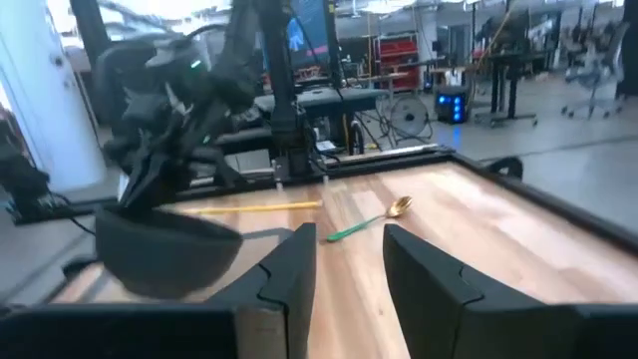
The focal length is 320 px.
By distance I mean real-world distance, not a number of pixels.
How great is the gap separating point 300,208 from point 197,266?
1.064 feet

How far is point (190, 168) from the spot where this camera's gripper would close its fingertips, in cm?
34.2

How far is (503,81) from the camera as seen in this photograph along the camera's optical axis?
4.758 meters

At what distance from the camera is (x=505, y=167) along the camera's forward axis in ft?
2.105

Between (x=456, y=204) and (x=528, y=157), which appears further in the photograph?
(x=528, y=157)

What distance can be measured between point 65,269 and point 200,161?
1.056 feet

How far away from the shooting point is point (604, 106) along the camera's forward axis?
4.859 metres

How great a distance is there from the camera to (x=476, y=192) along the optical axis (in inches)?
23.38

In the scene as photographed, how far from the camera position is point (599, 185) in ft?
8.782

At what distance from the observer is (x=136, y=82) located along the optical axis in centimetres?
38.3

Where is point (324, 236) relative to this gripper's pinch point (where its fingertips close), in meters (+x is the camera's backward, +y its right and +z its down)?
(-0.398, -0.005, 0.067)

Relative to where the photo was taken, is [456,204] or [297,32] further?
[297,32]

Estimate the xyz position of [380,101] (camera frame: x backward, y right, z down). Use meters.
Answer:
(-1.237, 0.228, -0.309)

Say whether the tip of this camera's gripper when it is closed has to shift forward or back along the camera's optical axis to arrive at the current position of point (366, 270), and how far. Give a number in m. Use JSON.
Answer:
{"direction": "forward", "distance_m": 0.301}

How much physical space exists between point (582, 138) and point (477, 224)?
4.524 m

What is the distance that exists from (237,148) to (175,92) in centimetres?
69.7

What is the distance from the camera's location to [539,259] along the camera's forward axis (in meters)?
0.388

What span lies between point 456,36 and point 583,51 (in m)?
2.086

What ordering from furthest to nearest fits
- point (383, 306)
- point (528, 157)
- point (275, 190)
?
point (528, 157)
point (275, 190)
point (383, 306)

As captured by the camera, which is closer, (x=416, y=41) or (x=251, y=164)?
(x=251, y=164)

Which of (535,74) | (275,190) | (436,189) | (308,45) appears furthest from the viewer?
(535,74)

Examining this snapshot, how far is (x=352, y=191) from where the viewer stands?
2.209 ft

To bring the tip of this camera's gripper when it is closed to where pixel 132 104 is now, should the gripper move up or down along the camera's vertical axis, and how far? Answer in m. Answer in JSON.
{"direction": "up", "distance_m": 0.110}

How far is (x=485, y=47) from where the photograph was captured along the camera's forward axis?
4.621m

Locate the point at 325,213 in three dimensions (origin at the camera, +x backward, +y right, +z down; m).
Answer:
(-0.587, 0.008, 0.058)

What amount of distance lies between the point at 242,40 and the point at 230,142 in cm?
61.0

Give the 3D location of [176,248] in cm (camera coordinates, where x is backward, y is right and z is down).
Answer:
(-29.3, -13.1, 6.1)
